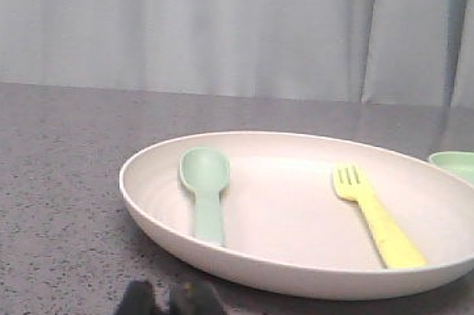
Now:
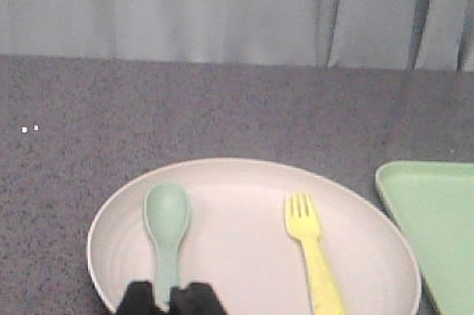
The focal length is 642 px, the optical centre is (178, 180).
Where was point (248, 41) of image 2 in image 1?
[279, 74]
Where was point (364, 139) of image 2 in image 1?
[409, 144]
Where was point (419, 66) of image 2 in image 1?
[456, 103]
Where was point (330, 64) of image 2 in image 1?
[364, 100]
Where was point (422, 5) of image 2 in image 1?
[454, 38]
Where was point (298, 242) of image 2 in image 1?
[351, 201]
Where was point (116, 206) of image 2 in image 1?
[149, 161]
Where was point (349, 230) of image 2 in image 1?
[408, 192]
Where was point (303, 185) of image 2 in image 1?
[352, 156]
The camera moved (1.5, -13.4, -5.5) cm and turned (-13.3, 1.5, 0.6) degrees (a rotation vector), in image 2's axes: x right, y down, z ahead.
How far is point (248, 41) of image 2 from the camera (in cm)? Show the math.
Match in image 1: (279, 74)
Lens distortion: small
With the camera's turn undone = (279, 74) rotated by (13.3, -1.5, -0.6) degrees = (266, -89)
Parallax in y = -89 - 41 = -130 px
Pixels from centre = -89 - 180 = -269 px
Depth = (focal length · move down - pixels from centre · move ahead) / parallax = (642 · (-13.4) - (-269) · (-5.5)) / (-130) = (-8602.8 - 1479.5) / (-130) = -10082.3 / (-130) = 77.6 cm
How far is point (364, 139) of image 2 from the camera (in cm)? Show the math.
Match in image 1: (409, 144)
Lens distortion: small
With the camera's turn undone = (409, 144) rotated by (13.3, -1.5, -0.6) degrees = (398, -12)
Parallax in y = -12 - 139 = -151 px
Pixels from centre = -12 - 180 = -192 px
Depth = (focal length · move down - pixels from centre · move ahead) / parallax = (642 · (-13.4) - (-192) · (-5.5)) / (-151) = (-8602.8 - 1056) / (-151) = -9658.8 / (-151) = 64.0 cm
